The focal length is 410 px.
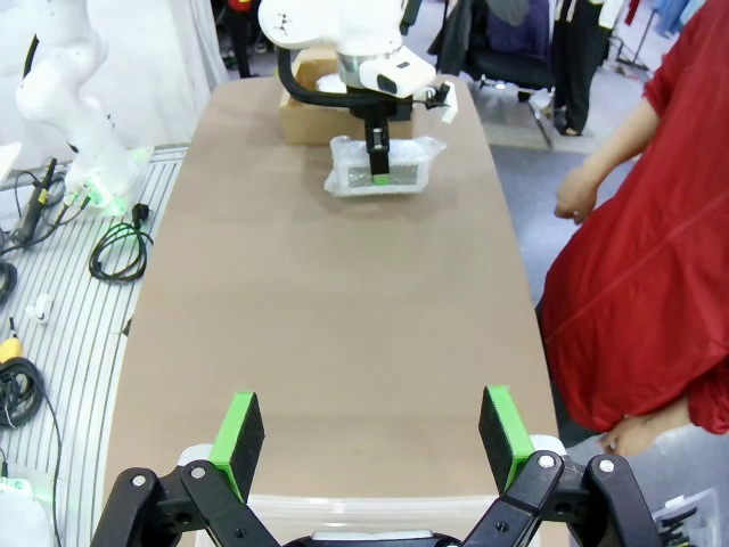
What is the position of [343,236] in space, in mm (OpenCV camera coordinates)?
(-34, -72, 641)

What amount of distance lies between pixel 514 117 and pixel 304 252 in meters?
2.178

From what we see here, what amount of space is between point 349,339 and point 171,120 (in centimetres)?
186.8

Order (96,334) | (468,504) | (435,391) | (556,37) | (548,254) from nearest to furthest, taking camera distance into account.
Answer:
(468,504), (435,391), (96,334), (548,254), (556,37)

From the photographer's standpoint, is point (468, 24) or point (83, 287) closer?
point (83, 287)

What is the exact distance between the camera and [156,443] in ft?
1.521

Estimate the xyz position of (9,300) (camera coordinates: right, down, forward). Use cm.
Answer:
(-84.3, 4.2, 72.3)

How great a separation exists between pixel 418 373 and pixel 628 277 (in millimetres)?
317

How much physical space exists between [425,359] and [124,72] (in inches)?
75.84

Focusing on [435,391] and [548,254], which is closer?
[435,391]

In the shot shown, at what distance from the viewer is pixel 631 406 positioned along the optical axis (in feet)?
1.719

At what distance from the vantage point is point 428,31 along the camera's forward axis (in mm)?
2719

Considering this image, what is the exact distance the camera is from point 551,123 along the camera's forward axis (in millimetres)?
2279

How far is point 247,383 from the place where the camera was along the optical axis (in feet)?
1.686

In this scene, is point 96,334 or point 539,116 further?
point 539,116

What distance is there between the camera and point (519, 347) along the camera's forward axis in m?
0.542

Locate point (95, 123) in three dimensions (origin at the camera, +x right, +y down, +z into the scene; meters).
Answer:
(-0.578, -0.340, 0.711)

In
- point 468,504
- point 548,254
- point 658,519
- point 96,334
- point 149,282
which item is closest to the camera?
point 468,504

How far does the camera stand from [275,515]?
1.386 ft

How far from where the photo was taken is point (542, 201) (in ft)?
6.305

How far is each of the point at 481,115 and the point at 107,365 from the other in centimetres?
231.7

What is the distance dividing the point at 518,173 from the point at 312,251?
1.734m

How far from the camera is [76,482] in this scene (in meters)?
0.537
